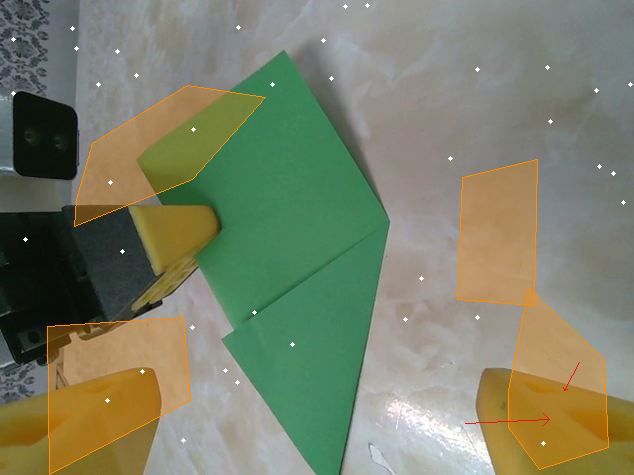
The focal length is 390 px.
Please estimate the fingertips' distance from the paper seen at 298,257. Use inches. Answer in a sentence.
It's 3.8 in.
